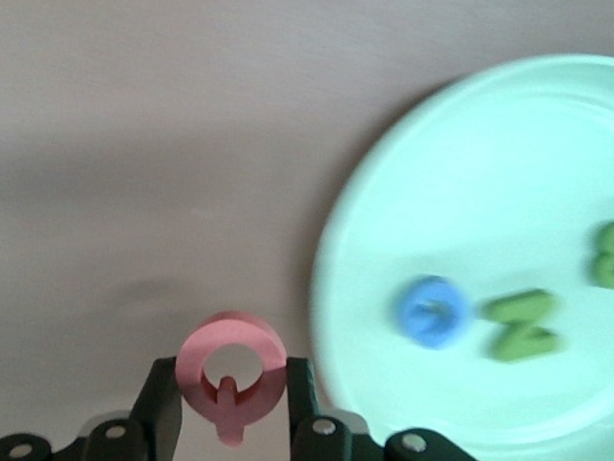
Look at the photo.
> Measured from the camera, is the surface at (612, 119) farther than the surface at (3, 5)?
yes
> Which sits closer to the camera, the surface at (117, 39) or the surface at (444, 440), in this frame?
the surface at (444, 440)
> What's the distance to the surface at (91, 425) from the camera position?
~22.7 cm
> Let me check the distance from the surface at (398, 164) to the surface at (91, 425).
~17.6 cm
